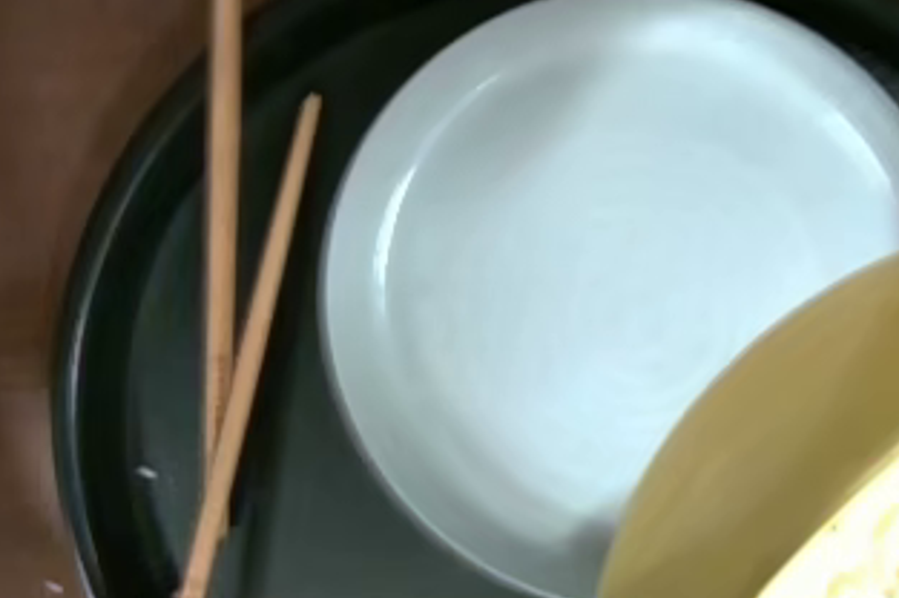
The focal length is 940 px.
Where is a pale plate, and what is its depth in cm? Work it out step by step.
Location: (639, 165)
Edge pixels: (377, 466), (806, 30)
Size in the image = √((806 − 377)² + (466 − 30)²) = 612 px
Physical size ≈ 18.5 cm
Depth = focal length × physical size / size in the image = 940 × 18.5 / 612 = 28.4 cm
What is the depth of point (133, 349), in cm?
31.8
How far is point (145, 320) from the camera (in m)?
0.31
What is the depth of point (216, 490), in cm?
31.7
